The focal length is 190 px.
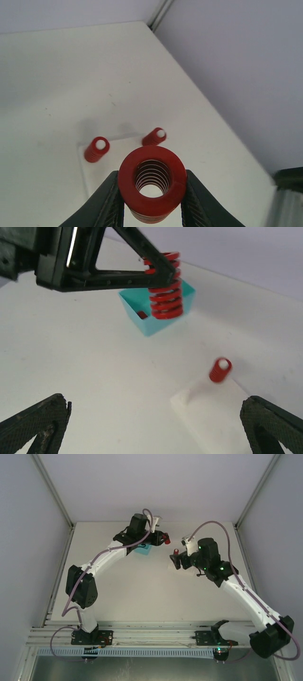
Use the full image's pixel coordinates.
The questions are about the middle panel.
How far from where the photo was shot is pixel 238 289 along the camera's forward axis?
1.668 ft

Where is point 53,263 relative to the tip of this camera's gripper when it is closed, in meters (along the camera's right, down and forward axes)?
(-0.063, -0.082, 0.021)

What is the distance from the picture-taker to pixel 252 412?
0.277 feet

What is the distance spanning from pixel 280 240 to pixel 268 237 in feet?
0.07

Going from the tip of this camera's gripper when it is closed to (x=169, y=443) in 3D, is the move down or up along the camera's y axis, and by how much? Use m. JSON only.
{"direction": "down", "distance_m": 0.144}

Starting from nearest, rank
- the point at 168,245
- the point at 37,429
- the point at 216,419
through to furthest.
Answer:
1. the point at 37,429
2. the point at 216,419
3. the point at 168,245

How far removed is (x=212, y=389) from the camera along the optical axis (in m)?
0.36

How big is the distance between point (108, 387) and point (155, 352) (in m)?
0.12

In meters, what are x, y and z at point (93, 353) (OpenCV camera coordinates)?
(-0.137, 0.029, 0.427)

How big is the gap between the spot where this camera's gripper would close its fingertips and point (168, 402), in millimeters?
275

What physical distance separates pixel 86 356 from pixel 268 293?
19.30 inches

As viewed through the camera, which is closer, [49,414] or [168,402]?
[49,414]

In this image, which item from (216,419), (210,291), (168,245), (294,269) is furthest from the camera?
(168,245)

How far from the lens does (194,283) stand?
0.53m

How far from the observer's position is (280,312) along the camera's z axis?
45.5 cm

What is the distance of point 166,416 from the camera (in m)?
0.34

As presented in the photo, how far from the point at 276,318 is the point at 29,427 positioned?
20.54 inches

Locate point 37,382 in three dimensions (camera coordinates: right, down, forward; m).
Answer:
(-0.248, 0.089, 0.397)

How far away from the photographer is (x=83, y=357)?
0.42 meters

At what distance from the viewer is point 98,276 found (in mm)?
131

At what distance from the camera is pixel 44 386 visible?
39.0 centimetres

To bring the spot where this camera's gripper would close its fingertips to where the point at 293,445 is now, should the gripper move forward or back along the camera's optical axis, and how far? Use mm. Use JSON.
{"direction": "back", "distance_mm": 34}

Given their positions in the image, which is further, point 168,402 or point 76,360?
point 76,360

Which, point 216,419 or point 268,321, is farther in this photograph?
point 268,321

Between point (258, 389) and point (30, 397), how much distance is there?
1.509 ft

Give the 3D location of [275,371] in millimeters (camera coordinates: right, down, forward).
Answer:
(252, 61, 375)

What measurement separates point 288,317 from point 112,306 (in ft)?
1.45
